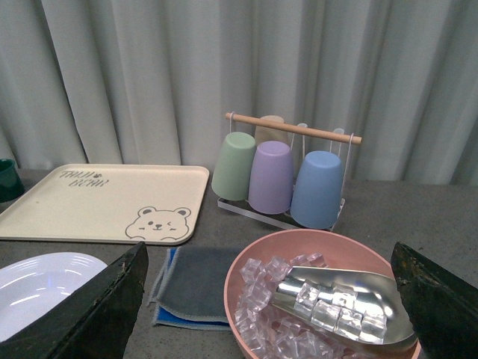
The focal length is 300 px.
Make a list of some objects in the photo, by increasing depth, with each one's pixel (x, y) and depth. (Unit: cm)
1. clear ice cube: [373, 325], 28.7 cm
2. clear ice cube: [349, 326], 29.1 cm
3. clear ice cube: [324, 315], 30.4 cm
4. clear ice cube: [344, 296], 31.5 cm
5. clear ice cube: [306, 299], 31.8 cm
6. clear ice cube: [257, 295], 33.4 cm
7. clear ice cube: [253, 269], 35.6 cm
8. clear ice cube: [277, 268], 36.1 cm
9. clear ice cube: [316, 259], 38.1 cm
10. clear ice cube: [302, 259], 38.6 cm
11. pink bowl: [339, 251], 38.6 cm
12. white plate: [31, 287], 41.6 cm
13. pastel plastic cup: [317, 195], 44.0 cm
14. pastel plastic cup: [270, 188], 47.9 cm
15. pastel plastic cup: [230, 180], 52.0 cm
16. pastel plastic cup: [262, 134], 57.1 cm
17. beige bear tray: [113, 203], 61.7 cm
18. dark green cup: [11, 187], 63.2 cm

